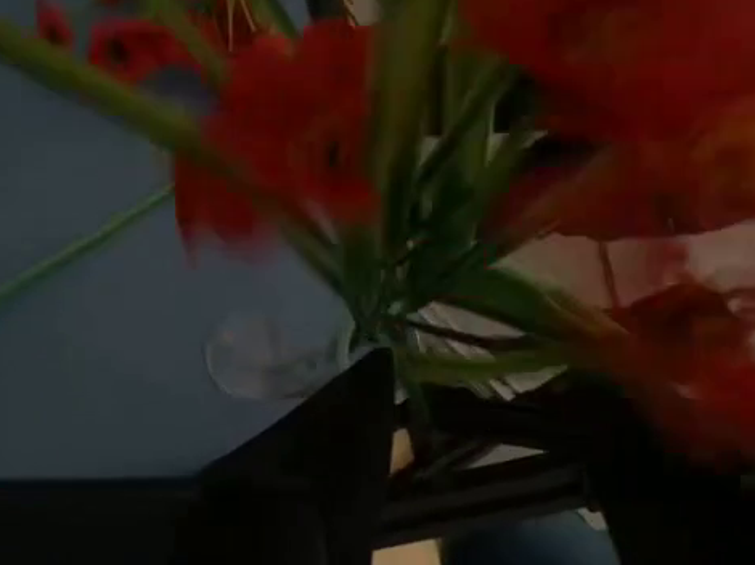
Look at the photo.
### Left or right of the gripper: the green stem near (44, 268)? Tell me briefly.
Left, that's it.

### After going 30 cm forward, am I still short of the green stem near (44, 268)?
no

